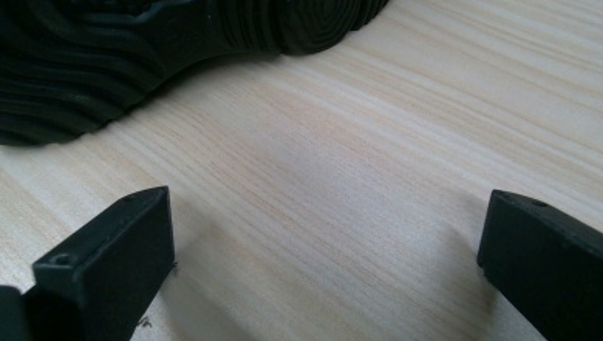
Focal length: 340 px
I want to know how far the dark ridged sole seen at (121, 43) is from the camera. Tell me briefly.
The dark ridged sole seen at (121, 43) appears at a camera distance of 9.8 centimetres.
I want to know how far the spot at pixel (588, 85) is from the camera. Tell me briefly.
The spot at pixel (588, 85) appears at a camera distance of 13.4 centimetres.
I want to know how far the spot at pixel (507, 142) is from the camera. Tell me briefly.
The spot at pixel (507, 142) appears at a camera distance of 12.1 centimetres.
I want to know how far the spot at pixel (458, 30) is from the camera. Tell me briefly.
The spot at pixel (458, 30) appears at a camera distance of 14.7 centimetres.
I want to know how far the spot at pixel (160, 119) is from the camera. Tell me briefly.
The spot at pixel (160, 119) appears at a camera distance of 12.3 centimetres.
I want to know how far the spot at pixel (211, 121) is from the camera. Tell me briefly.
The spot at pixel (211, 121) appears at a camera distance of 12.3 centimetres.
